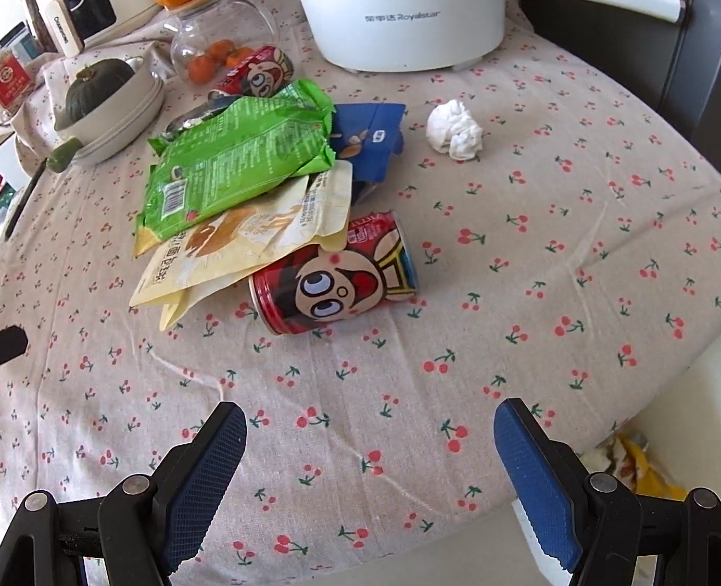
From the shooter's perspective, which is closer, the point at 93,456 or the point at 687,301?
the point at 687,301

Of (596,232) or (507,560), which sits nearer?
(596,232)

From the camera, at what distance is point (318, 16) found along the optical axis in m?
0.306

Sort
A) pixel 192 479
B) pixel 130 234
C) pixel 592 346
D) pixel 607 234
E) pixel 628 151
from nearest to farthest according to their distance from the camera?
pixel 192 479 → pixel 592 346 → pixel 607 234 → pixel 628 151 → pixel 130 234

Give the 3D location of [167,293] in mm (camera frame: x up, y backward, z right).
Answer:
(0, -206, -115)

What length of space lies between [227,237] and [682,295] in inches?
11.62

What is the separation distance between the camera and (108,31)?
0.414m

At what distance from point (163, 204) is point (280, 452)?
207mm

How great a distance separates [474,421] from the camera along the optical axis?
183mm

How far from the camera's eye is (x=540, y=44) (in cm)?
34.1

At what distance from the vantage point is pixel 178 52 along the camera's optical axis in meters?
0.364

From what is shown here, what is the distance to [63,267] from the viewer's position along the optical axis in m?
0.310

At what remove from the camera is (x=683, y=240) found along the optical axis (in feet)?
0.647

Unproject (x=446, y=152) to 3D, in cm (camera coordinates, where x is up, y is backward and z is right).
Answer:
(11.0, -27.8, 6.7)

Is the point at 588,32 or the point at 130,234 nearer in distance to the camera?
the point at 130,234

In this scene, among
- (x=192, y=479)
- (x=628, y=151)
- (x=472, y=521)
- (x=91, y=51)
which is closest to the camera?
(x=192, y=479)

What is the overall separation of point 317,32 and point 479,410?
1.270 ft

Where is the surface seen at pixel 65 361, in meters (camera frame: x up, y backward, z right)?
(-0.058, -0.251, -0.255)

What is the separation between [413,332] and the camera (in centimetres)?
21.5

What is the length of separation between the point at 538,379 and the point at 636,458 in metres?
0.311

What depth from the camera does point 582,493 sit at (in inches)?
2.52

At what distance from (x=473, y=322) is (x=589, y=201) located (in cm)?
12.9

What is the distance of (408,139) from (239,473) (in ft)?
0.893
